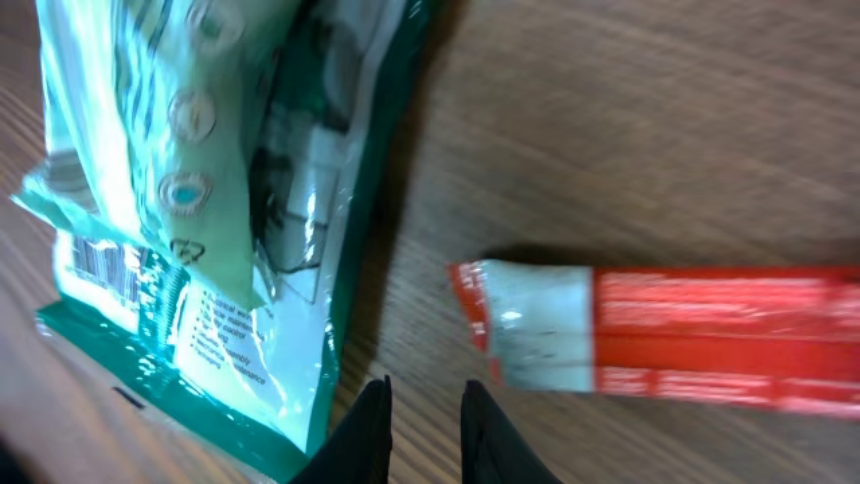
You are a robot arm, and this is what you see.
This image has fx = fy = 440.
[INFO] Euclidean distance to the teal packet at (231, 369) from fingertips: 8.5 centimeters
